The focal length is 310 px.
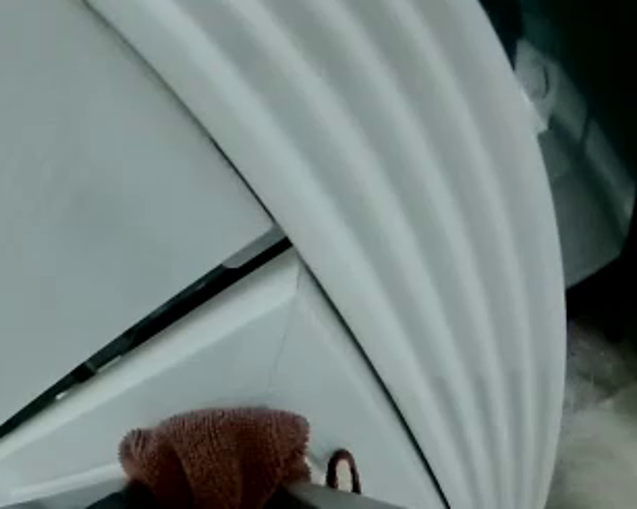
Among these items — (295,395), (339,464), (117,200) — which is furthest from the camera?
(339,464)

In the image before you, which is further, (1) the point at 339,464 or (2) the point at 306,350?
(1) the point at 339,464

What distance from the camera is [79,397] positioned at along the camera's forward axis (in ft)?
0.228

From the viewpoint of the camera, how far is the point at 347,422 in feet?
0.278

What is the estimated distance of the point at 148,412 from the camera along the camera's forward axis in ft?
0.235

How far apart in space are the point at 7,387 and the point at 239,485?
0.089 meters

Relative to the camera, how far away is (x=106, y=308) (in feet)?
0.208

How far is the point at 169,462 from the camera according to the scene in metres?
0.069

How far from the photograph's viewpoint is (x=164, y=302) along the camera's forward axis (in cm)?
6.6

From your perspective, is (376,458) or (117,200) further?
(376,458)

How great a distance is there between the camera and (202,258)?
6.4 cm

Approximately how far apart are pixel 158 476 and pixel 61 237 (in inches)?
2.81

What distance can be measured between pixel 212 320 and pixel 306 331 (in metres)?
0.021

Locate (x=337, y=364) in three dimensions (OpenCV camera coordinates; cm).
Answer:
(0.5, 2.6, 7.6)

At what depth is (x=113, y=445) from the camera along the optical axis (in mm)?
76

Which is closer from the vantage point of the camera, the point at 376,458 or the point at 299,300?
the point at 299,300

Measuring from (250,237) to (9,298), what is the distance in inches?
2.70

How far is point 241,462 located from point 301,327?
0.144 feet

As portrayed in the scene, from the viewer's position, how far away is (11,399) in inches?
2.65

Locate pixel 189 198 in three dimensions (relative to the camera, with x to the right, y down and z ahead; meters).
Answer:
(-0.024, -0.012, 0.059)

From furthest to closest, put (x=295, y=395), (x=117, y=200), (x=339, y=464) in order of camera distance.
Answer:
(x=339, y=464), (x=295, y=395), (x=117, y=200)

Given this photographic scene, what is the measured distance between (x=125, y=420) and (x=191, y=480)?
28 mm

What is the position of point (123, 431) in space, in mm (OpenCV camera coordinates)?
(-58, 55, 74)
